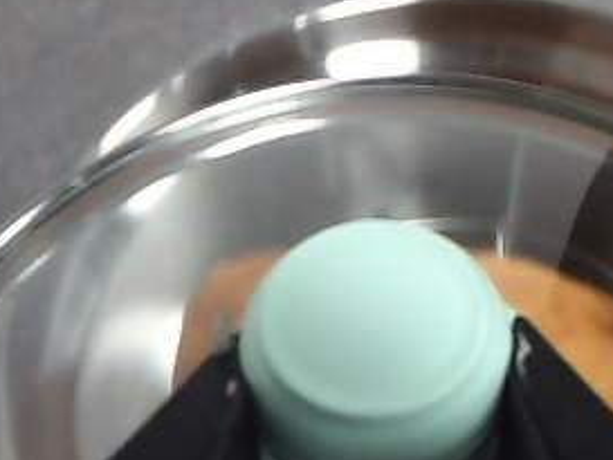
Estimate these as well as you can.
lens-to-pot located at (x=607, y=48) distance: 20.1 centimetres.
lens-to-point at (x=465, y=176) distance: 18.5 centimetres.
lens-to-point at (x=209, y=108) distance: 18.8 centimetres.
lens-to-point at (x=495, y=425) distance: 10.6 centimetres.
